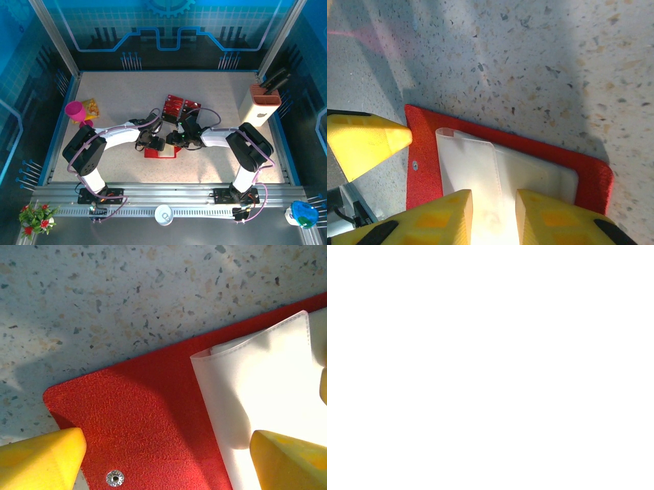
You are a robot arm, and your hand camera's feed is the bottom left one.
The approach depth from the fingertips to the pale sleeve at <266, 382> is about 0.8 cm.
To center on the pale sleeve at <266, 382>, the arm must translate right.
